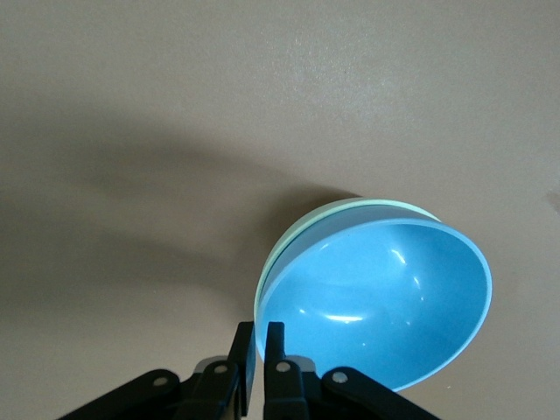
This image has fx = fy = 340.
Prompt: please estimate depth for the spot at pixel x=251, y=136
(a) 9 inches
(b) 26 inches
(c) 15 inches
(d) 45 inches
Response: a

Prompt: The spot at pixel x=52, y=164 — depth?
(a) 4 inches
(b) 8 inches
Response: b

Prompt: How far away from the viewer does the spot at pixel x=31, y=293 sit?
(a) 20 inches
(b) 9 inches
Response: b

